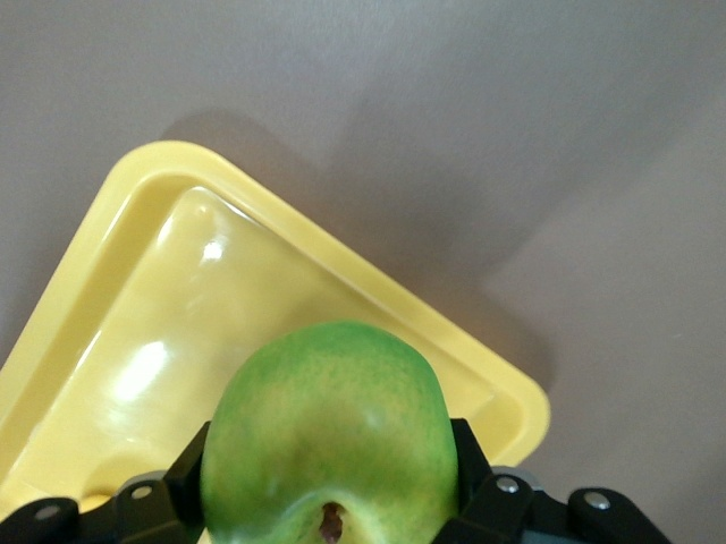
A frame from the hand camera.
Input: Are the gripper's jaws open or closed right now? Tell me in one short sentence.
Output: The jaws are parted, with something between them.
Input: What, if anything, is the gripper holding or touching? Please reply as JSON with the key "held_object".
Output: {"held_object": "green apple"}
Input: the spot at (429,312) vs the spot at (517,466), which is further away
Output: the spot at (517,466)
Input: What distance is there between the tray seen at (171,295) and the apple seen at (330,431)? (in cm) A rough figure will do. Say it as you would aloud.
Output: sixteen centimetres
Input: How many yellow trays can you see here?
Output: Just one
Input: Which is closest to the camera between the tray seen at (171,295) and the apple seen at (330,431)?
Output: the apple
